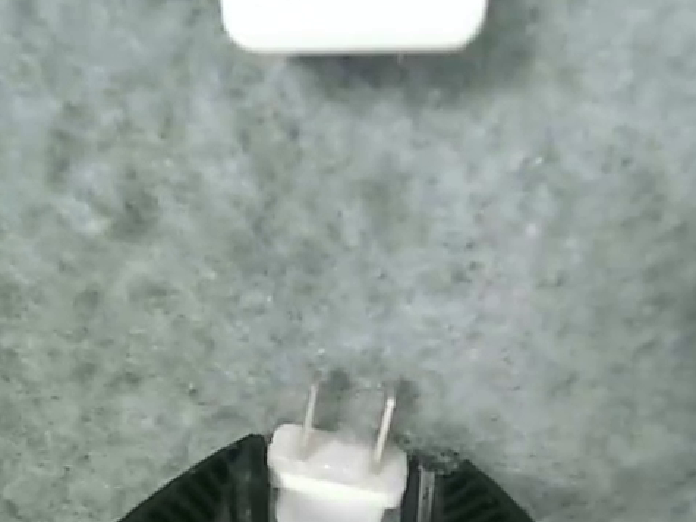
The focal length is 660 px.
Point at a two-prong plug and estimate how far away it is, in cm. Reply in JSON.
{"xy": [331, 497], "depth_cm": 11.9}
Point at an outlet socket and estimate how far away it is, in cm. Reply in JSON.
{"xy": [353, 16], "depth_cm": 8.4}
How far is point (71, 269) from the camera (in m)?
0.125
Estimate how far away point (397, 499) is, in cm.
12.0
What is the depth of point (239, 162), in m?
0.112
